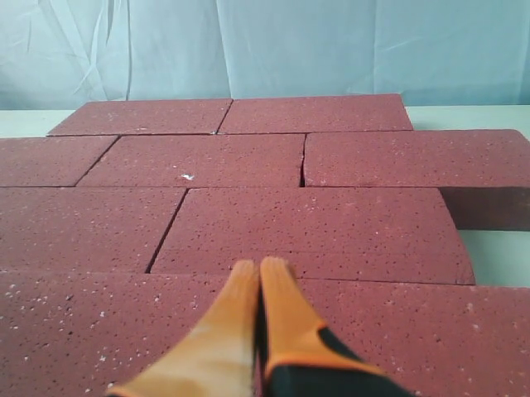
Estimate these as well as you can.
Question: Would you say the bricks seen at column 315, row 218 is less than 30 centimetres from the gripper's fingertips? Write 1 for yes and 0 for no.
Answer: 1

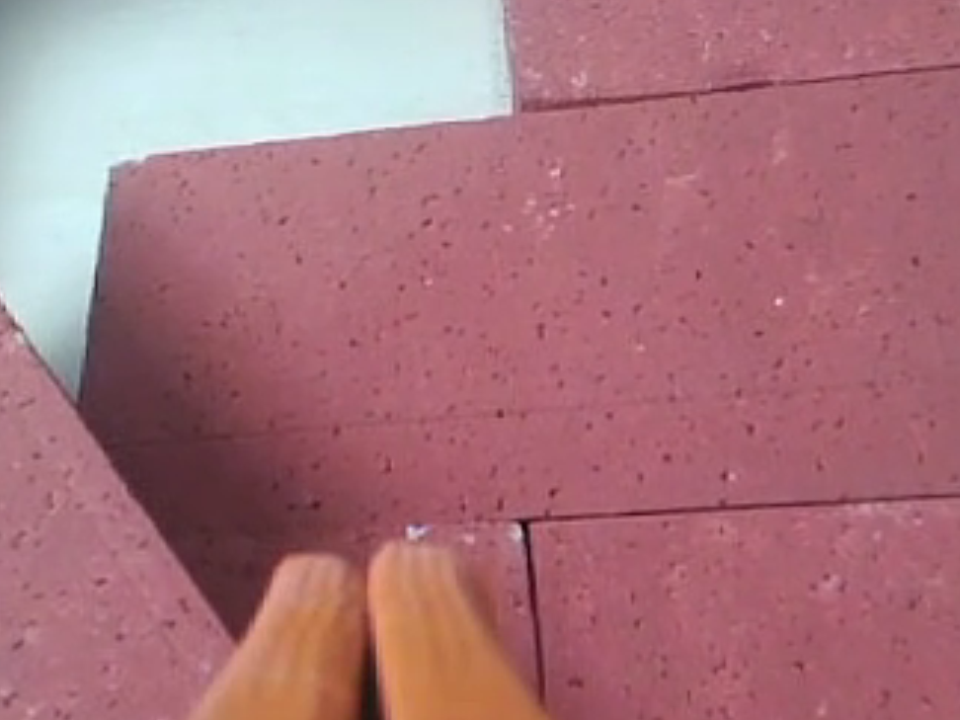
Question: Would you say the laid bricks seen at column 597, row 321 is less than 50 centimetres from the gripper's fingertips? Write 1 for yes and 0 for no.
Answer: 1

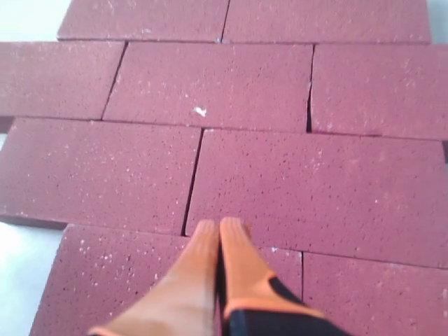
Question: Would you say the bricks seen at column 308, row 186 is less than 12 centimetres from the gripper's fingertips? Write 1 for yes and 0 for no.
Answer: 0

